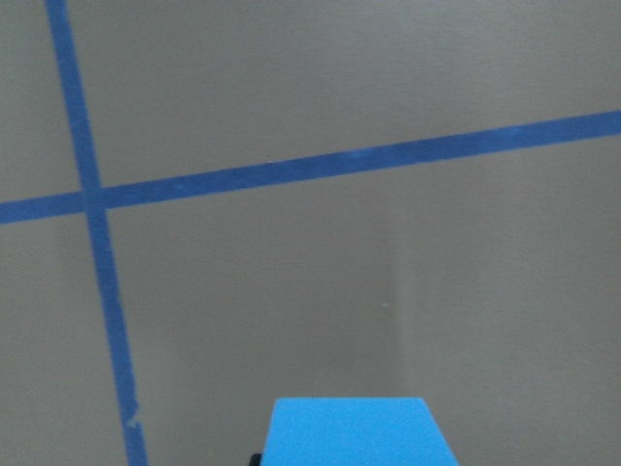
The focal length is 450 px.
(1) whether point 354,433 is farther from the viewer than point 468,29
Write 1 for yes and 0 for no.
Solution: 0
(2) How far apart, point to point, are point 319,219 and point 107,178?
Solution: 10.2 centimeters
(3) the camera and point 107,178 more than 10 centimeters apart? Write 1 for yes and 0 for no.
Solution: 1
